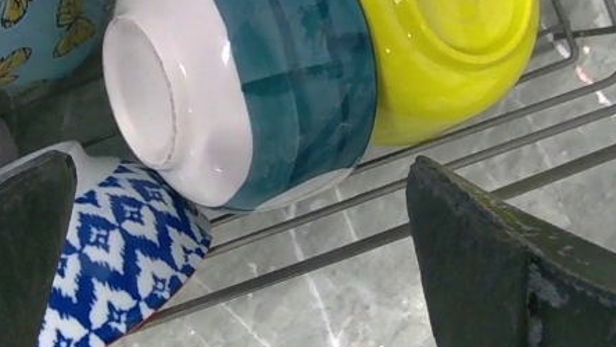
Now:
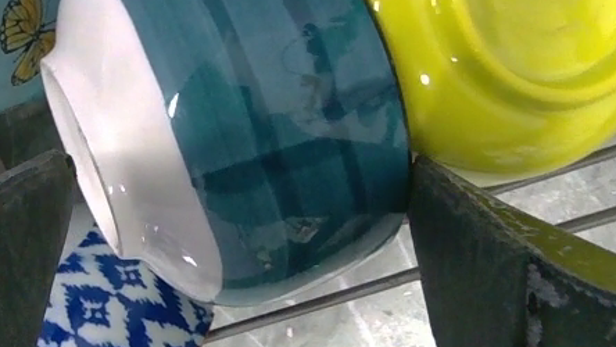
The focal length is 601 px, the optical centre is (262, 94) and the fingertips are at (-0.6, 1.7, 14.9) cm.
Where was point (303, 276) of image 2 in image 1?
[301, 177]
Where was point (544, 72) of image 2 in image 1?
[461, 44]
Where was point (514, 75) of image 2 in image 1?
[443, 44]
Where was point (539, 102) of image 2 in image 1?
[457, 62]
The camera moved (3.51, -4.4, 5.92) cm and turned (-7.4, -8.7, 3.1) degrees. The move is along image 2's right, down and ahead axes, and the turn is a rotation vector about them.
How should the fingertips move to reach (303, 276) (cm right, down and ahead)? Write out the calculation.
In image 1: (301, 177)
Lens distortion: small
Corrected for the turn = (301, 177) rotated by (7.4, 8.7, -3.1) degrees = (396, 95)
Shift in y = 95 - 276 = -181 px
Pixels from centre = 95 - 94 = 1 px
Depth = (focal length * move down - pixels from centre * move ahead) / shift = (601 * (-4.4) - 1 * 5.92) / (-181) = (-2644.4 - 5.92) / (-181) = -2650.32 / (-181) = 14.6 cm
Right of the camera = (x - centre x) * depth / focal length = (303 - 262) * 14.6 / 601 = 1.0 cm
Down from the camera = (y - centre y) * depth / focal length = (276 - 94) * 14.6 / 601 = 4.4 cm
Offset = (right, down, depth) - fingertips = (1.0, 4.4, 14.6) - (-0.6, 1.7, 14.9) = (1.6, 2.7, -0.3) cm
Between the fingers? maybe
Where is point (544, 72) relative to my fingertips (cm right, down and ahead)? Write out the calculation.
In image 1: (461, 44)
Lens distortion: small
Corrected for the turn = (461, 44) rotated by (7.4, 8.7, -3.1) degrees = (569, -56)
Shift in y = -56 - 72 = -128 px
Pixels from centre = -56 - 94 = -150 px
Depth = (focal length * move down - pixels from centre * move ahead) / shift = (601 * (-4.4) - (-150) * 5.92) / (-128) = (-2644.4 - (-888)) / (-128) = -1756.4 / (-128) = 13.7 cm
Right of the camera = (x - centre x) * depth / focal length = (544 - 262) * 13.7 / 601 = 6.4 cm
Down from the camera = (y - centre y) * depth / focal length = (72 - 94) * 13.7 / 601 = -0.5 cm
Offset = (right, down, depth) - fingertips = (6.4, -0.5, 13.7) - (-0.6, 1.7, 14.9) = (7.0, -2.2, -1.2) cm
Between the fingers? no
